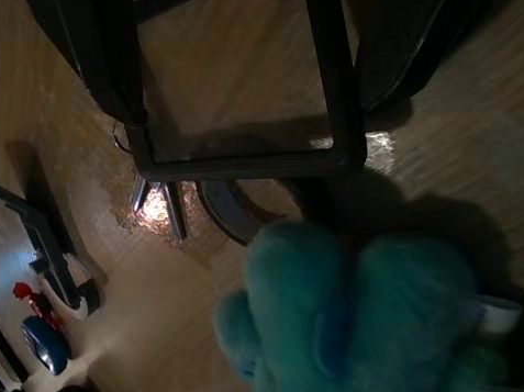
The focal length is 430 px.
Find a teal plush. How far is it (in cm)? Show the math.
Position in the image: (342, 345)
Opposite edges: (215, 325), (466, 325)
Span in the image = 466 − 215 = 251 px
True span ≈ 7.2 cm
Depth = focal length × true span / span in the image = 430 × 7.2 / 251 = 12.3 cm
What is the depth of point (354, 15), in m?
0.11
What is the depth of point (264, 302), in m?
0.12
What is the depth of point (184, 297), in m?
0.23
